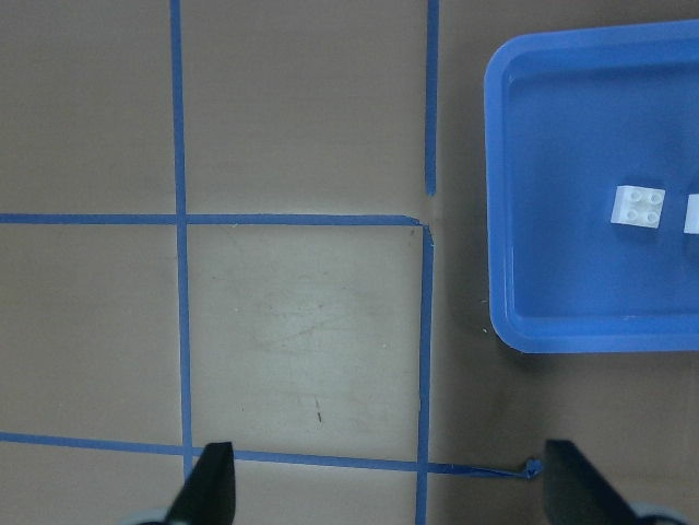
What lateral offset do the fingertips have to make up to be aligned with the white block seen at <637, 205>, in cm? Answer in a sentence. The horizontal offset in the image from the tool tip to the white block seen at <637, 205> is 22.5 centimetres to the right.
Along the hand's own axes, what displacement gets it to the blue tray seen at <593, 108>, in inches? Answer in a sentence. The TCP reaches the blue tray seen at <593, 108> after a tool-frame translation of 7.6 inches to the right, 6.3 inches up and 11.8 inches forward.
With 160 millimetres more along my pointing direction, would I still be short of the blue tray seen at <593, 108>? yes
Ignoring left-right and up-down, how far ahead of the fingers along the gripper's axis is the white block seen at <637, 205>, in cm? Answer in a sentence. Looking down the gripper's axis, the fingertips are behind the white block seen at <637, 205> by 27.7 centimetres.
